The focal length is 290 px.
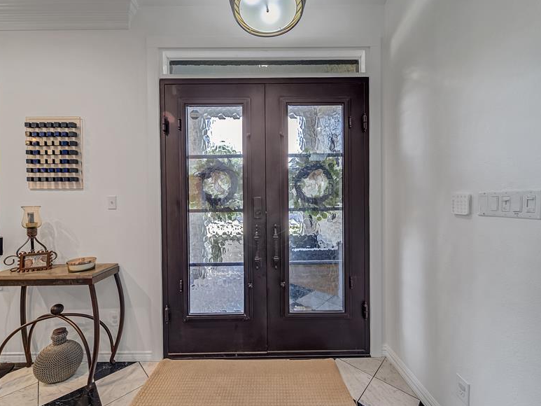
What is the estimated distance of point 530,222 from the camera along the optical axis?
1066 millimetres

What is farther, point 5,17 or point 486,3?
point 5,17

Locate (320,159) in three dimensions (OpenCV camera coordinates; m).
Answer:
(0.40, -0.34, 2.29)

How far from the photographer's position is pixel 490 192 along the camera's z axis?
1243mm

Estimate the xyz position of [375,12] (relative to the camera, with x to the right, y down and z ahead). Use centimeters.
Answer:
(83, -150, 226)

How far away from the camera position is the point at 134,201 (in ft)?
7.49

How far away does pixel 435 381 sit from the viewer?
1.67 m

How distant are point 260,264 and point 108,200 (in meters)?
1.30

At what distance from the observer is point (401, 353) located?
2061mm

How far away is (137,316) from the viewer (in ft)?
7.52

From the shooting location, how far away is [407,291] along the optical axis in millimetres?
1977

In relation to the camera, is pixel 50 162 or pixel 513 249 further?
pixel 50 162

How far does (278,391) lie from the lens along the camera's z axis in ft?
5.15

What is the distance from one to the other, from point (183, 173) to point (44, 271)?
3.83ft

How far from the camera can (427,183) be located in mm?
1737

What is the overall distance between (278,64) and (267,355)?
7.70 feet

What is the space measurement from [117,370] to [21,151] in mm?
1850

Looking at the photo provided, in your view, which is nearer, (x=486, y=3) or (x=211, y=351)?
(x=486, y=3)

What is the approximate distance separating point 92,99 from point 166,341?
199cm

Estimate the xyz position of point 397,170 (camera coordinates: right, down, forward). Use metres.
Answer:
(0.93, -0.24, 2.11)

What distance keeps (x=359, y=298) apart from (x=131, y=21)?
283cm
